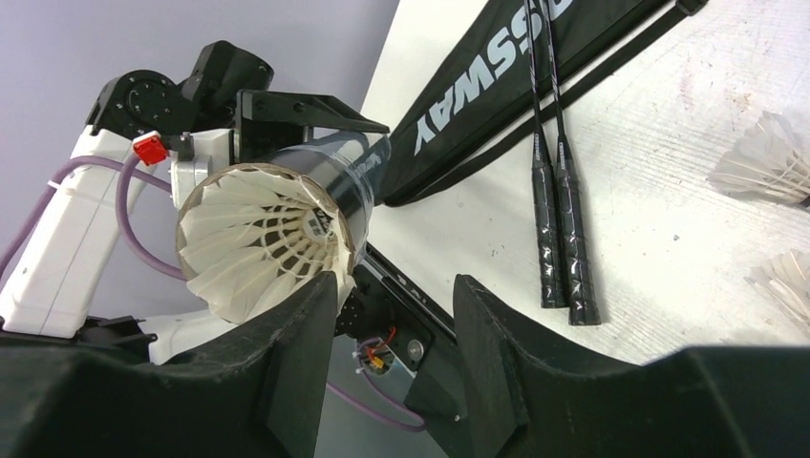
Q: how far to the white shuttlecock at (763, 169) from the fingertips
Use cm.
A: 32.0
Q: Am I to the right of the long black tube at (583, 310), meaning I should slide left? (yes/no)
A: no
Q: camera to the long black tube at (583, 310) distance pls
Use cm.
A: 41.6
